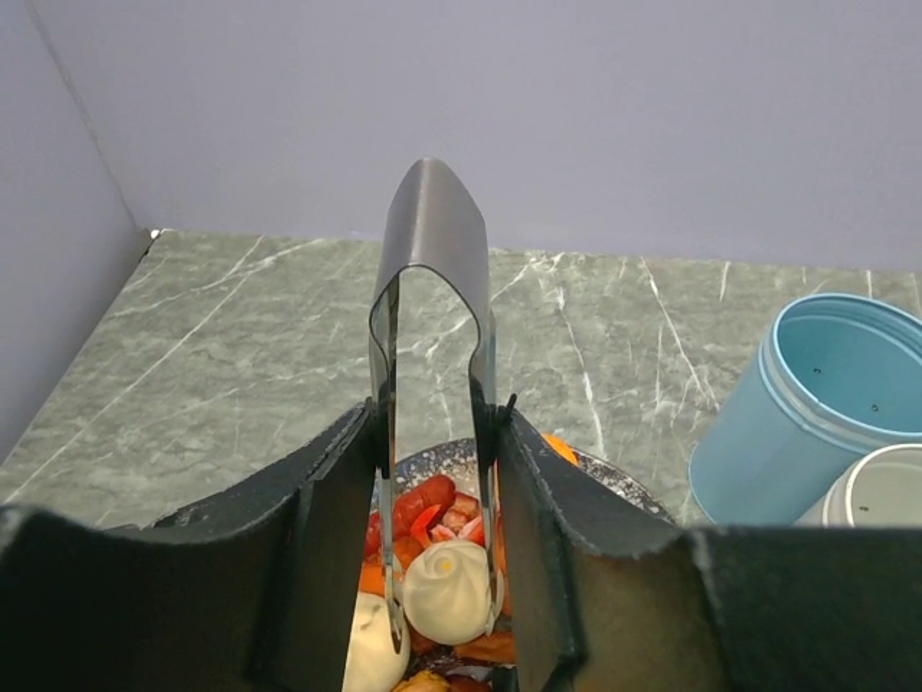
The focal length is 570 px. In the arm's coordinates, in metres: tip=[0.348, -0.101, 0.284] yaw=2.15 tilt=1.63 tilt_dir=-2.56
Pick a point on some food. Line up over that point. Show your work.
Food: at (447, 583)
Going straight down, the gripper lands at: (433, 662)
Error right in the image ≈ 0.006 m
Error up in the image ≈ 0.027 m
Image right, in the arm's axes = (cos(yaw), sin(yaw)) = (cos(2.15), sin(2.15)) = (-0.547, 0.837)
Image up, in the arm's axes = (-sin(yaw), cos(yaw)) = (-0.837, -0.547)
Move = error right * image right + error up * image up = 0.006 * (-0.547, 0.837) + 0.027 * (-0.837, -0.547) = (-0.026, -0.010) m
Goal = tip + move = (0.348, -0.101) + (-0.026, -0.010) = (0.322, -0.111) m
Distance to move = sqrt((-0.026)^2 + (-0.010)^2) = 0.028 m
Lined up to begin with (within 0.02 m)? 0.028 >= 0.02, so no
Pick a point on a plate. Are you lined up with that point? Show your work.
Plate: at (453, 457)
Going straight down, the gripper lands at: (433, 662)
Error right in the image ≈ 0.008 m
Error up in the image ≈ 0.143 m
Image right, in the arm's axes = (cos(yaw), sin(yaw)) = (cos(2.15), sin(2.15)) = (-0.547, 0.837)
Image up, in the arm's axes = (-sin(yaw), cos(yaw)) = (-0.837, -0.547)
Move = error right * image right + error up * image up = 0.008 * (-0.547, 0.837) + 0.143 * (-0.837, -0.547) = (-0.124, -0.072) m
Goal = tip + move = (0.348, -0.101) + (-0.124, -0.072) = (0.224, -0.173) m
Distance to move = sqrt((-0.124)^2 + (-0.072)^2) = 0.143 m
Lined up (within 0.02 m)? 0.143 >= 0.02, so no
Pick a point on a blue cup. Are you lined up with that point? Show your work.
Blue cup: at (782, 421)
Going straight down, the gripper lands at: (433, 662)
Error right in the image ≈ 0.194 m
Error up in the image ≈ 0.100 m
Image right, in the arm's axes = (cos(yaw), sin(yaw)) = (cos(2.15), sin(2.15)) = (-0.547, 0.837)
Image up, in the arm's axes = (-sin(yaw), cos(yaw)) = (-0.837, -0.547)
Move = error right * image right + error up * image up = 0.194 * (-0.547, 0.837) + 0.100 * (-0.837, -0.547) = (-0.190, 0.108) m
Goal = tip + move = (0.348, -0.101) + (-0.190, 0.108) = (0.158, 0.007) m
Distance to move = sqrt((-0.190)^2 + 0.108^2) = 0.219 m
Lined up (within 0.02 m)? 0.219 >= 0.02, so no
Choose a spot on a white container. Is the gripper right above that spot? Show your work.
White container: at (879, 493)
Going straight down, the gripper lands at: (433, 662)
Error right in the image ≈ 0.241 m
Error up in the image ≈ 0.065 m
Image right, in the arm's axes = (cos(yaw), sin(yaw)) = (cos(2.15), sin(2.15)) = (-0.547, 0.837)
Image up, in the arm's axes = (-sin(yaw), cos(yaw)) = (-0.837, -0.547)
Move = error right * image right + error up * image up = 0.241 * (-0.547, 0.837) + 0.065 * (-0.837, -0.547) = (-0.186, 0.166) m
Goal = tip + move = (0.348, -0.101) + (-0.186, 0.166) = (0.162, 0.065) m
Distance to move = sqrt((-0.186)^2 + 0.166^2) = 0.249 m
Lined up (within 0.02 m)? 0.249 >= 0.02, so no
